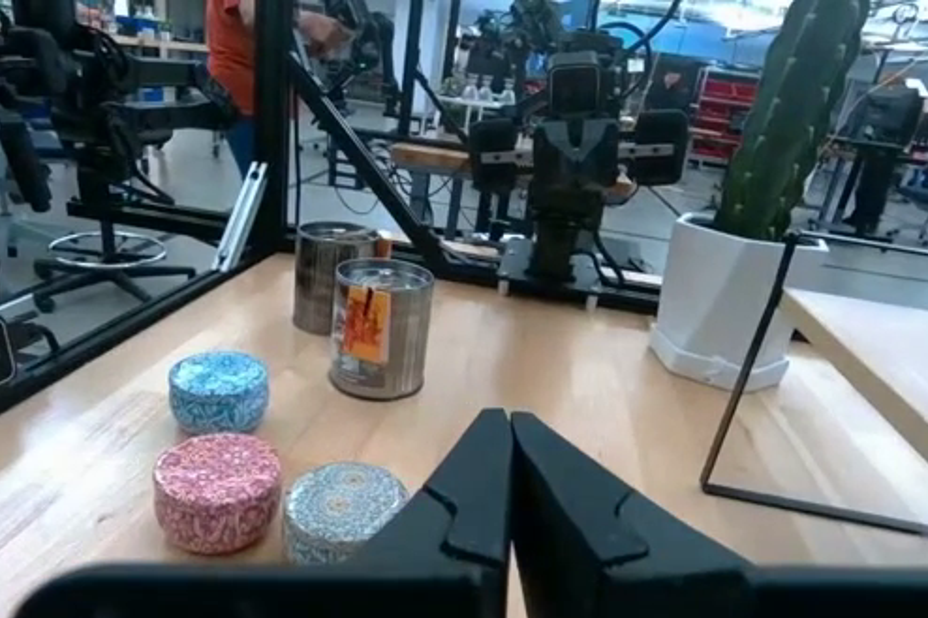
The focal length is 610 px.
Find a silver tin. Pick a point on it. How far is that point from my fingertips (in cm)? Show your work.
Where the fingertips would meet: at (515, 440), depth ≈ 10.9 cm
Silver tin: at (386, 288), depth ≈ 43.5 cm
Ahead = object depth − fingertip depth = 43.5 − 10.9 = 32.6 cm
Right of the fingertips ≈ -6.1 cm
Down from the fingertips ≈ -5.3 cm
Straight-line distance = √(ahead² + right² + down²) = √(32.6² + (-6.1)² + (-5.3)²) = 33.6 cm
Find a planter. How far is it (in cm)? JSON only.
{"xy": [718, 275], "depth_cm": 53.4}
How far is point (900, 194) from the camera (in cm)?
409.2
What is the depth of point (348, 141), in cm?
73.0
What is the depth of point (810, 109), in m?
0.500
